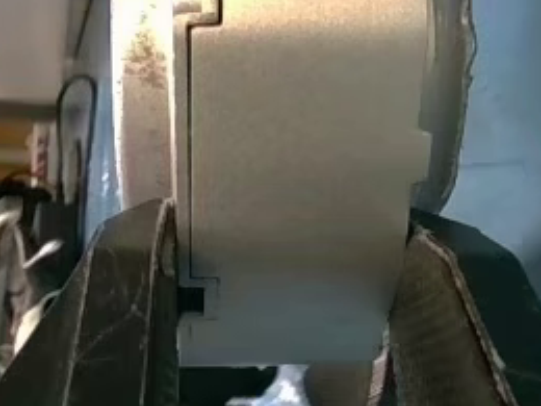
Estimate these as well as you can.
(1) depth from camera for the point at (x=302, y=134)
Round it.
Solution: Its depth is about 0.09 metres.
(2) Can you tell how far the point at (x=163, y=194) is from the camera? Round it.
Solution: It's about 0.09 metres away.
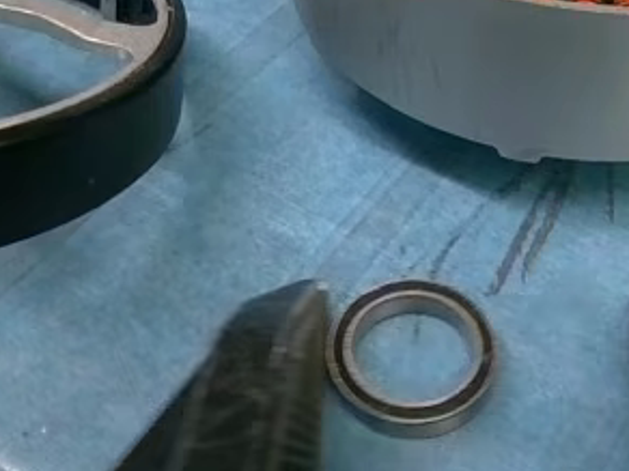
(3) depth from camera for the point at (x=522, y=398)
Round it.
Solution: Its depth is about 0.10 metres.
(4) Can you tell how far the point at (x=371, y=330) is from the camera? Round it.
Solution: It's about 0.11 metres away.
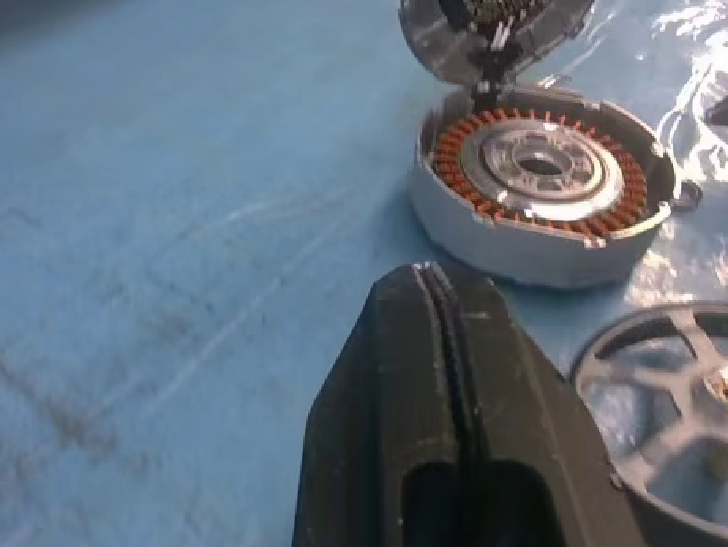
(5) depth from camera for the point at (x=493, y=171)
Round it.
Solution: Its depth is about 0.22 metres.
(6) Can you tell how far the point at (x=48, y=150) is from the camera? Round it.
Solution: It's about 0.26 metres away.
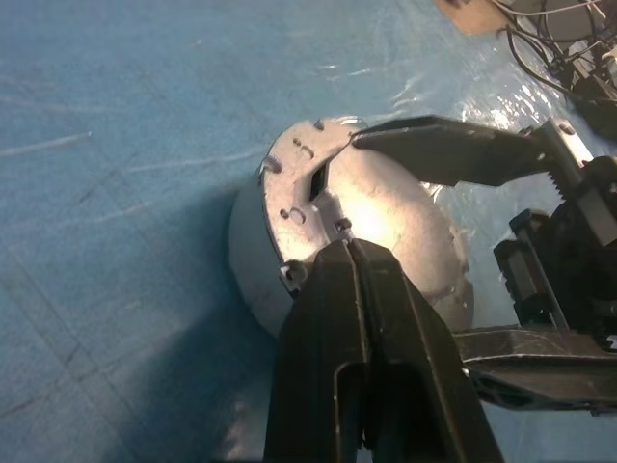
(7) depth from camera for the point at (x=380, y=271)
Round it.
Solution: Its depth is about 0.08 metres.
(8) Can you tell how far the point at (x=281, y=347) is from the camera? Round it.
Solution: It's about 0.06 metres away.
